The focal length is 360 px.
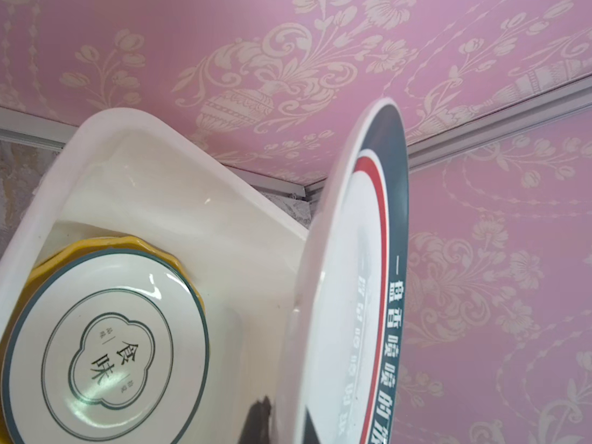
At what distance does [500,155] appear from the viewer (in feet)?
1.85

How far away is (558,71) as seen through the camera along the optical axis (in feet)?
1.53

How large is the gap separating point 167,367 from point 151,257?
102 mm

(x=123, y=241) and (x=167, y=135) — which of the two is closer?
(x=167, y=135)

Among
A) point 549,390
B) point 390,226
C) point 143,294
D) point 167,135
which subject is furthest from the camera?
point 549,390

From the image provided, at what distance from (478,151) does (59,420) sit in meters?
0.61

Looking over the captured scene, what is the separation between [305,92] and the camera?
408 millimetres

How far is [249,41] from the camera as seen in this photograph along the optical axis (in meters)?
0.32

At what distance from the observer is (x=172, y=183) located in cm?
27.3

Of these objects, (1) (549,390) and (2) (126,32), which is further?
(1) (549,390)

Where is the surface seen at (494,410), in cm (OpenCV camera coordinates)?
(28.9, 25.7, 54.9)

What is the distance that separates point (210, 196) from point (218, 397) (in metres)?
0.26

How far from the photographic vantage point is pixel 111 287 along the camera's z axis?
328 mm

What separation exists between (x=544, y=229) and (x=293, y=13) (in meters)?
0.45

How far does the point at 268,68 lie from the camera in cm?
35.8

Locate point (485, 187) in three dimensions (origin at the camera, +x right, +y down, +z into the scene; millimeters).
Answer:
(291, -51, 574)

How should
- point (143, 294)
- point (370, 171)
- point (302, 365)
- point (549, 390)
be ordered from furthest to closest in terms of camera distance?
point (549, 390) → point (143, 294) → point (370, 171) → point (302, 365)

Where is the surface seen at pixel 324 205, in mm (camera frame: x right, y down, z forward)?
(7, -4, 94)

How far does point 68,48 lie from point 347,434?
0.33 meters

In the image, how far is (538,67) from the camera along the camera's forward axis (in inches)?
17.57

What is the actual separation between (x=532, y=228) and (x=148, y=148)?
1.734 feet

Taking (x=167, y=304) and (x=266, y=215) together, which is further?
(x=167, y=304)

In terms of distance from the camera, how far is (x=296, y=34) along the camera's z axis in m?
0.32
